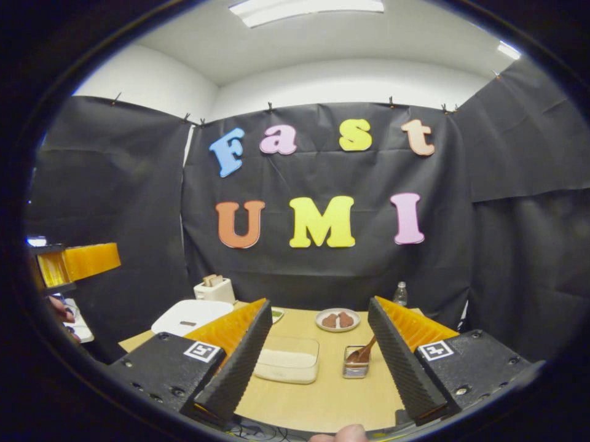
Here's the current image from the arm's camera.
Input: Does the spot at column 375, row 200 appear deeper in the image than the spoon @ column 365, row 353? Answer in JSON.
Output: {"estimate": true}
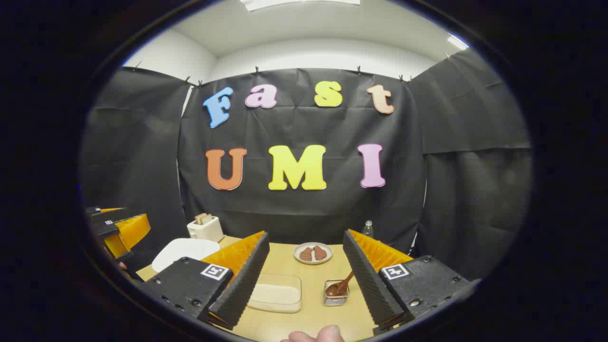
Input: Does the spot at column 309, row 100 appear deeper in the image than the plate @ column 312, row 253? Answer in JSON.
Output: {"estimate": true}
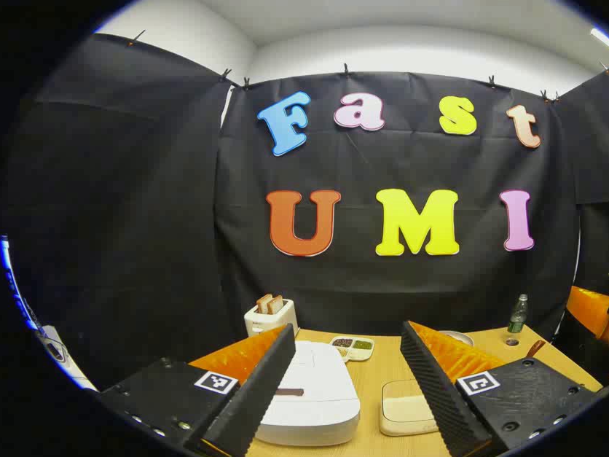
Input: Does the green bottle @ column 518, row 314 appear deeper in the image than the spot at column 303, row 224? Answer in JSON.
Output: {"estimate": false}
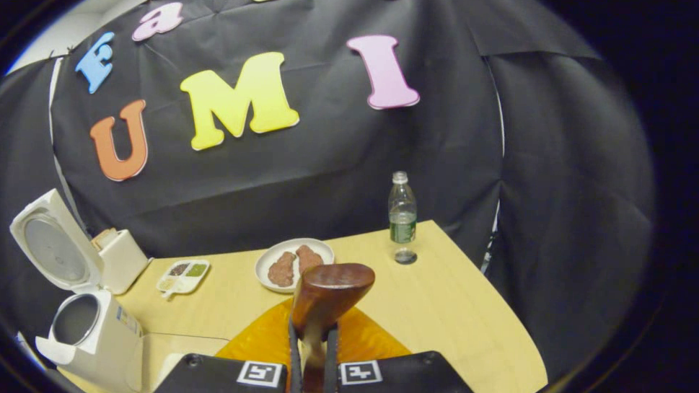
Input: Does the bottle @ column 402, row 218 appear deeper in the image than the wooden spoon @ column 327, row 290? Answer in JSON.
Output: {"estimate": true}
